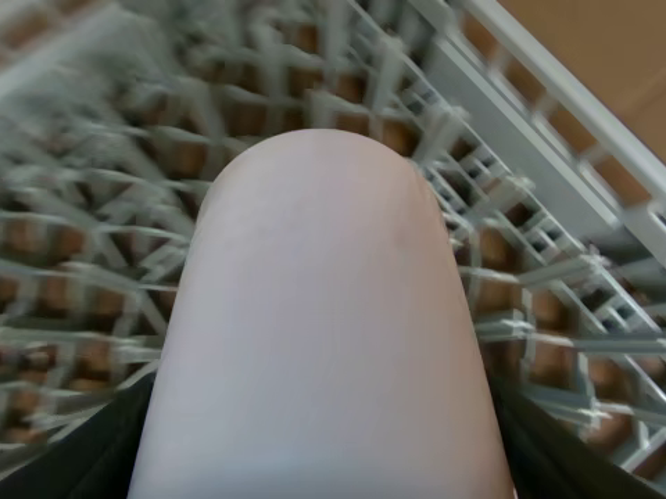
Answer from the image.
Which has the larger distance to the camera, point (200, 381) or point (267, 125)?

point (267, 125)

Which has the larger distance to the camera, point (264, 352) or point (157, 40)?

point (157, 40)

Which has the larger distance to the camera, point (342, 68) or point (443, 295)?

point (342, 68)

